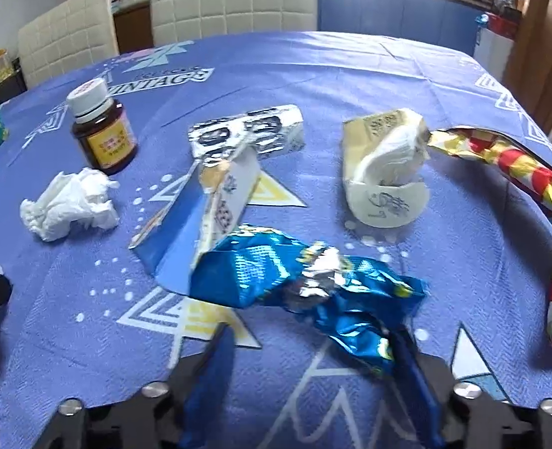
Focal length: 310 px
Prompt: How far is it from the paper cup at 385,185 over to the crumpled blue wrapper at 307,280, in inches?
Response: 2.7 in

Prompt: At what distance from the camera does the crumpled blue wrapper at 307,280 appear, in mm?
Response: 101 mm

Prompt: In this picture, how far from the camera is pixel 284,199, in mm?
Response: 175 mm

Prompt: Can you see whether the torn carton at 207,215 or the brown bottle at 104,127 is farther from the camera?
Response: the brown bottle

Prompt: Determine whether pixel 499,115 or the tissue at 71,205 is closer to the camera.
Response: the tissue at 71,205

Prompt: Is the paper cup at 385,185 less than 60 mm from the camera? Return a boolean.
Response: false

